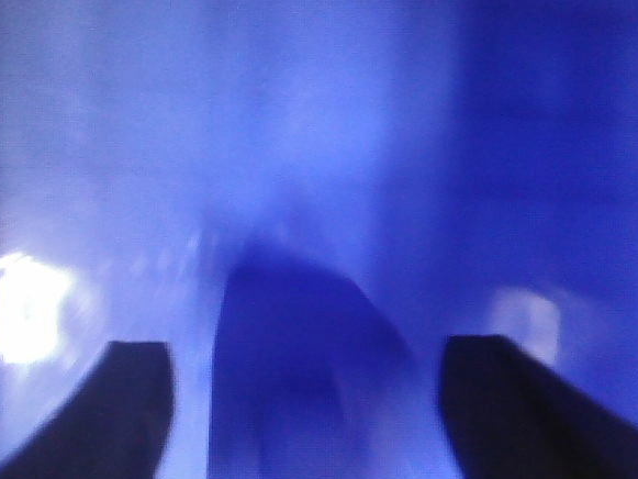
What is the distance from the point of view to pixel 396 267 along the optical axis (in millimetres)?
182

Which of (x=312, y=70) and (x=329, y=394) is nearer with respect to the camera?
(x=329, y=394)

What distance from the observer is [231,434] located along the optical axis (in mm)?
126

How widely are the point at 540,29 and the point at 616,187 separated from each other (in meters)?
0.061

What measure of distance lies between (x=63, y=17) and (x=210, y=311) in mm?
97

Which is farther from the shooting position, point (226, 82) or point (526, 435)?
point (226, 82)

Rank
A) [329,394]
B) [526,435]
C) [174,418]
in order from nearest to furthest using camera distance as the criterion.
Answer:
[526,435]
[174,418]
[329,394]

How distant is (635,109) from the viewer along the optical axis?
0.191 metres

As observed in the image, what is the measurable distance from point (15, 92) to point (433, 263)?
139 millimetres

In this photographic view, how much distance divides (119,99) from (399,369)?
4.85 inches

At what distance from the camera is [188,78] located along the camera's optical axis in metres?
0.163

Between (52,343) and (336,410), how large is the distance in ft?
0.315

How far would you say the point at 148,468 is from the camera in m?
0.084

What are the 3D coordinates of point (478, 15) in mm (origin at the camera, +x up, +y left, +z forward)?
(73, -52, 178)

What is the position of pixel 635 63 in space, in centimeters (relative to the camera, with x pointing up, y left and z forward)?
(6.0, -10.8, 18.8)

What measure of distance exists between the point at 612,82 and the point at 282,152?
0.116 m

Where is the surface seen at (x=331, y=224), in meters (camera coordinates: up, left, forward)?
(0.005, -0.004, 0.177)

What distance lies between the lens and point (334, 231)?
6.97 inches

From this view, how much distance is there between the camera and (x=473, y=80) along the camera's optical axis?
7.13 inches

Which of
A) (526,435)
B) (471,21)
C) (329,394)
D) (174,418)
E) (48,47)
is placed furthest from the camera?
(471,21)

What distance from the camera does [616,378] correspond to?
20.2 cm

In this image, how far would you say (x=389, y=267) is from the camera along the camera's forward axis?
0.597ft

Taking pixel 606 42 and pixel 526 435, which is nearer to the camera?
pixel 526 435
